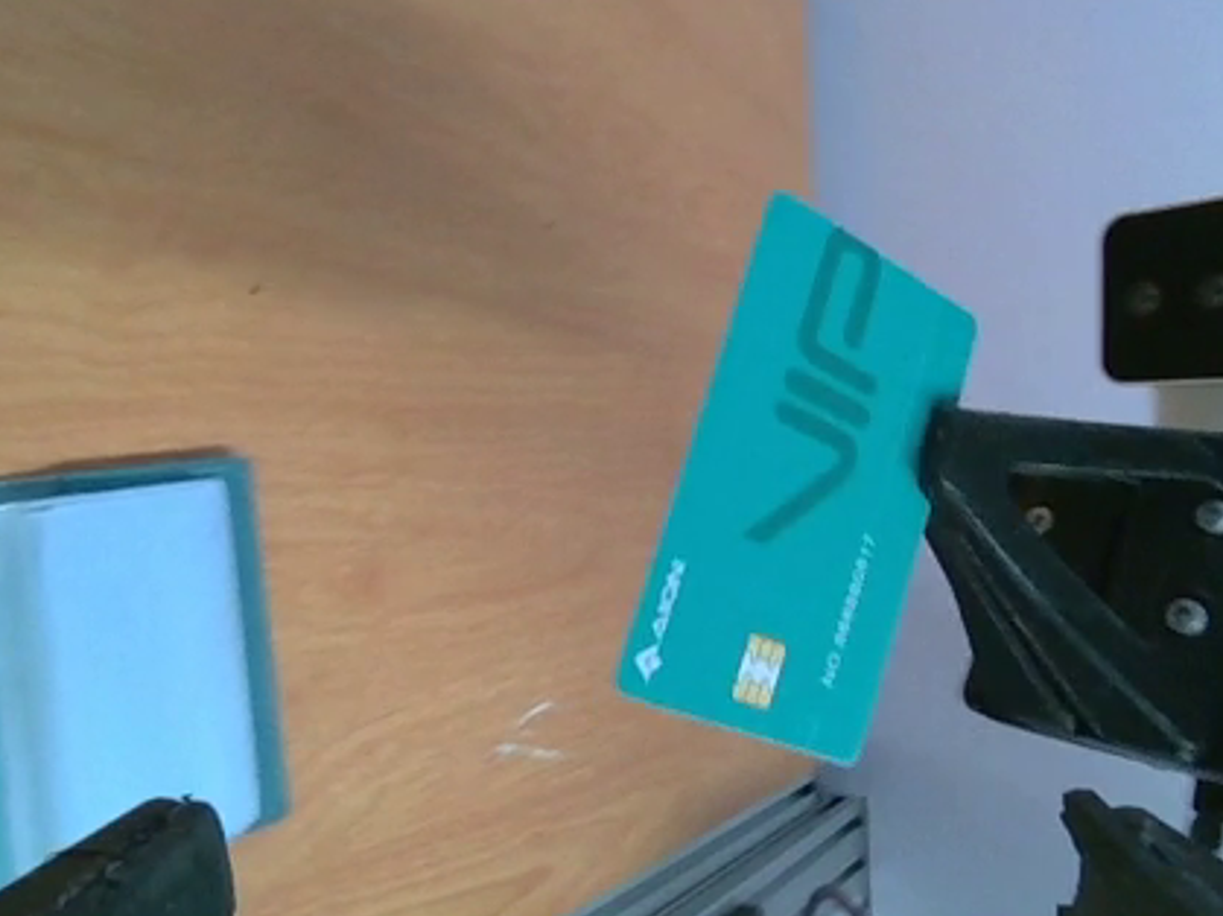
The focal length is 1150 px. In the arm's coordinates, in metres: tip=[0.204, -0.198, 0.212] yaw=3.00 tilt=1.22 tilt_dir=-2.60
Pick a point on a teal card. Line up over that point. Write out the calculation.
Teal card: at (772, 602)
Where the gripper would land: left of the picture
Offset right in the picture: about 0.091 m
Offset up in the picture: about 0.027 m
Picture right, in the arm's axes = (cos(yaw), sin(yaw)) = (cos(3.00), sin(3.00)) = (-0.990, 0.141)
Picture up, in the arm's axes = (-sin(yaw), cos(yaw)) = (-0.141, -0.990)
Move = offset right * picture right + offset up * picture up = 0.091 * (-0.990, 0.141) + 0.027 * (-0.141, -0.990) = (-0.094, -0.014) m
Target = tip + move = (0.204, -0.198) + (-0.094, -0.014) = (0.110, -0.212) m
Length of the move = sqrt((-0.094)^2 + (-0.014)^2) = 0.095 m
Lined up already (within 0.02 m)? 0.095 >= 0.02, so no
